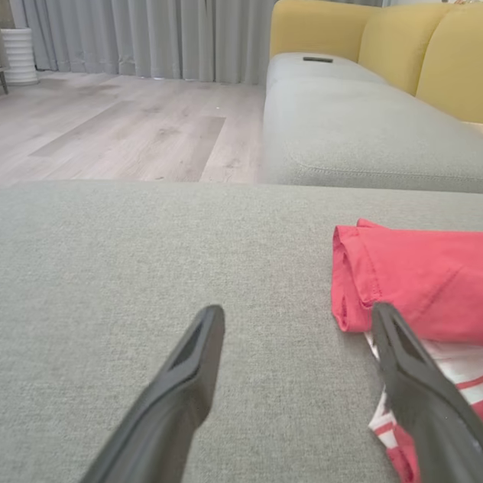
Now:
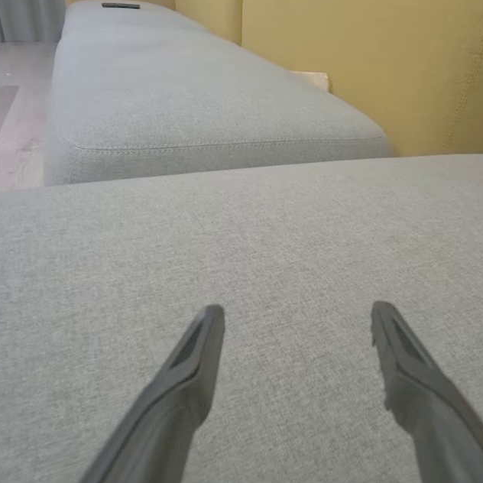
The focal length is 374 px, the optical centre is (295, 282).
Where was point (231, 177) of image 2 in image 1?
[420, 194]
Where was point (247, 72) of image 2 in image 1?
[425, 121]
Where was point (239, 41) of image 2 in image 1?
[414, 93]
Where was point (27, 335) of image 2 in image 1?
[325, 248]
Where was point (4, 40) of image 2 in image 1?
[215, 80]
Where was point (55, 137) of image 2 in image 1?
[285, 157]
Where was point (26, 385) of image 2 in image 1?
[330, 266]
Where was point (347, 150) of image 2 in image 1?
out of view
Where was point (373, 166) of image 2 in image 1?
out of view
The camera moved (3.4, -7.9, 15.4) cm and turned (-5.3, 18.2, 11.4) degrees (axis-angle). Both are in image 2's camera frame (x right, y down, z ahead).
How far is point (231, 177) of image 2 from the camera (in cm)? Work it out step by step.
In image 1: (420, 194)
Lens distortion: small
Corrected for the turn = (420, 194) rotated by (5.3, -18.2, -11.4) degrees = (277, 150)
Parallax in x = 277 - 231 = 46 px
Pixels from centre = 277 - 295 = -18 px
Depth = (focal length * move right - pixels from centre * move ahead) / parallax = (374 * 3.4 - (-18) * 15.4) / 46 = (1271.6 - (-277.2)) / 46 = 1548.8 / 46 = 33.7 cm
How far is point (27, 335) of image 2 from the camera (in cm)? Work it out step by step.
In image 1: (325, 248)
Lens distortion: small
Corrected for the turn = (325, 248) rotated by (5.3, -18.2, -11.4) degrees = (193, 218)
Parallax in x = 193 - 27 = 166 px
Pixels from centre = 193 - 295 = -102 px
Depth = (focal length * move right - pixels from centre * move ahead) / parallax = (374 * 3.4 - (-102) * 15.4) / 166 = (1271.6 - (-1570.8)) / 166 = 2842.4 / 166 = 17.1 cm
